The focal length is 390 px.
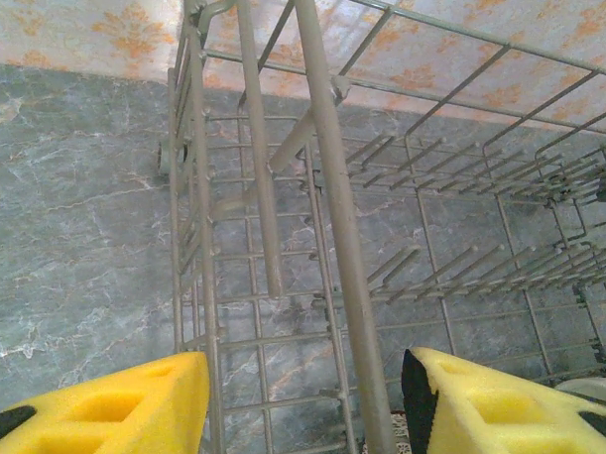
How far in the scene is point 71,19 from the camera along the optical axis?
28.7 cm

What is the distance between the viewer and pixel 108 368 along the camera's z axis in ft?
0.831

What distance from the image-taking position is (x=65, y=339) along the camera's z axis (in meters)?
0.249

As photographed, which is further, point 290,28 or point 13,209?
point 290,28

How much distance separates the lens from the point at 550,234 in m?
0.496

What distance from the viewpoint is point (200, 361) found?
8.9cm

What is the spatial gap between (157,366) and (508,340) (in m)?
0.413

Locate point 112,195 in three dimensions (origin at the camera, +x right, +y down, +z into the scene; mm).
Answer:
(-144, -24, 293)

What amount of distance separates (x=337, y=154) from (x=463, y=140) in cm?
47.1

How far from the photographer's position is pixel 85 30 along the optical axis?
298 mm

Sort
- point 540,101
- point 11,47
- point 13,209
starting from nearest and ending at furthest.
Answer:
point 13,209 < point 11,47 < point 540,101

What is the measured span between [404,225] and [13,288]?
33.1 cm

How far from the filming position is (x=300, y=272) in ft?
1.097

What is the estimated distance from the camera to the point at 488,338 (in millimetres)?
393

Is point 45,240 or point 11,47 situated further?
point 11,47

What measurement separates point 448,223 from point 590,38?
25.1 cm

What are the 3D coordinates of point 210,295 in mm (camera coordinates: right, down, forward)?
(-31, 23, 130)

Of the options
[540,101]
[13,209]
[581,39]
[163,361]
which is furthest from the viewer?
[540,101]

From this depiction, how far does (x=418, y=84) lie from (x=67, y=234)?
37.9 cm

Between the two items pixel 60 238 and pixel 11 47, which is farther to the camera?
pixel 11 47

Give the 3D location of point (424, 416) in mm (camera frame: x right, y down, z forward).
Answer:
(24, 38, 79)

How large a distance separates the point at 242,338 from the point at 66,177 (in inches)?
6.95

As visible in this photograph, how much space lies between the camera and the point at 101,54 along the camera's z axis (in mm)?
320
